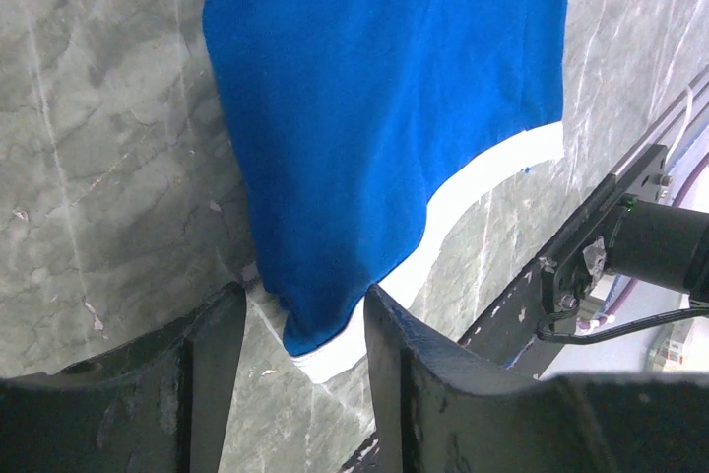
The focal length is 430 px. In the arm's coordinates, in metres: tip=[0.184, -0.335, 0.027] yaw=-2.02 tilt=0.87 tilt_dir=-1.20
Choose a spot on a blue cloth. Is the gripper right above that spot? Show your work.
Blue cloth: pixel (376, 89)
Spot straight below the gripper: (301, 289)
Gap right in the image ≈ 0.024 m
Gap up in the image ≈ 0.067 m
Image right, in the arm's axes = (cos(yaw), sin(yaw)) = (cos(-2.02), sin(-2.02)) = (-0.434, -0.901)
Image up, in the arm's axes = (-sin(yaw), cos(yaw)) = (0.901, -0.434)
Move = gap right * image right + gap up * image up = 0.024 * (-0.434, -0.901) + 0.067 * (0.901, -0.434) = (0.050, -0.051) m
New position = tip + move = (0.184, -0.335) + (0.050, -0.051) = (0.234, -0.386) m
Distance to move = sqrt(0.050^2 + (-0.051)^2) = 0.071 m
Lined up (within 0.02 m)? 0.071 >= 0.02, so no
